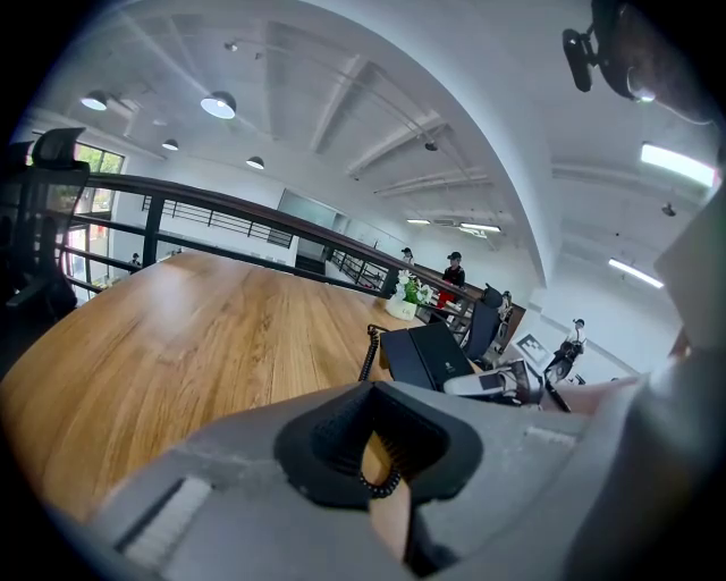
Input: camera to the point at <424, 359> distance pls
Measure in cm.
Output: 23.7 centimetres.
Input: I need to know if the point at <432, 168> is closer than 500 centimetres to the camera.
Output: Yep.
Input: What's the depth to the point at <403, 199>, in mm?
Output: 5315 millimetres.
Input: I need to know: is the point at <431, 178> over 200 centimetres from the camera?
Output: Yep.
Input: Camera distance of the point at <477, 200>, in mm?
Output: 3370 millimetres.
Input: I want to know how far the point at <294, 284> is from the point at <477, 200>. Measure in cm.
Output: 461.8 centimetres.
